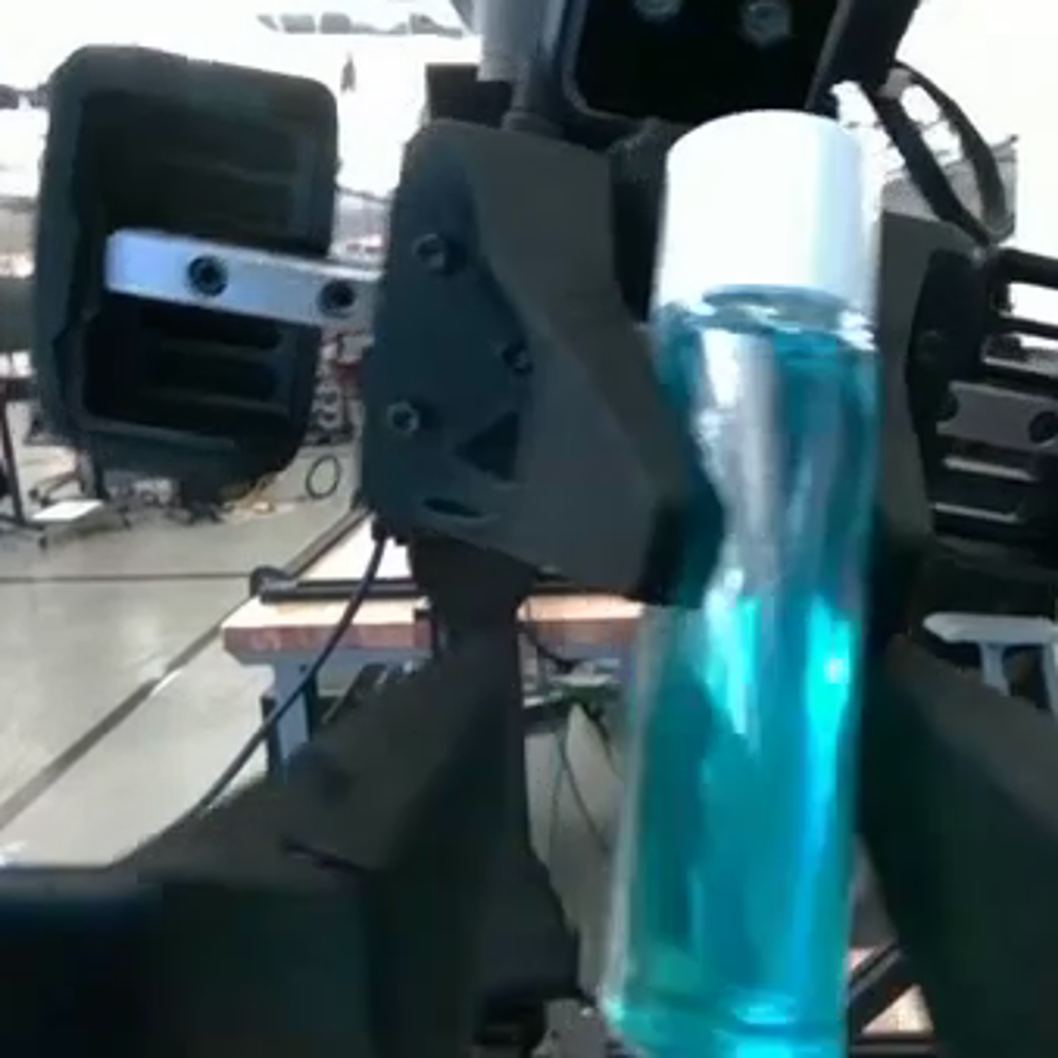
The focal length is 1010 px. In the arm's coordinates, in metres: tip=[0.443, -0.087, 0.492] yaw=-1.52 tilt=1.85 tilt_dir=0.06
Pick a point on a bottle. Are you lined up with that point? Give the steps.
Bottle: at (750, 588)
Spot straight below the gripper: (687, 679)
Error right in the image ≈ 0.004 m
Error up in the image ≈ -0.016 m, ignoring height (the point only appears above the landing spot because of the viewpoint)
Image right, in the arm's axes = (cos(yaw), sin(yaw)) = (cos(-1.52), sin(-1.52)) = (0.051, -0.999)
Image up, in the arm's axes = (-sin(yaw), cos(yaw)) = (0.999, 0.051)
Move = error right × image right + error up × image up = 0.004 × (0.051, -0.999) + (-0.016) × (0.999, 0.051) = (-0.016, -0.005) m
Goal = tip + move = (0.443, -0.087) + (-0.016, -0.005) = (0.427, -0.092) m
Distance to move = √((-0.016)² + (-0.005)²) = 0.017 m
Lined up (within 0.02 m)? 0.017 < 0.02, so yes
